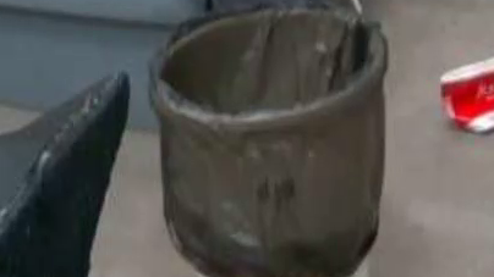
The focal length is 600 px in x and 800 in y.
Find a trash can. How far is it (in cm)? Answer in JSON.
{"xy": [275, 186], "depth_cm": 54.5}
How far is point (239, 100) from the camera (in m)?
0.737
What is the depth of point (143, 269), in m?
0.796
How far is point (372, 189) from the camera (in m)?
0.619
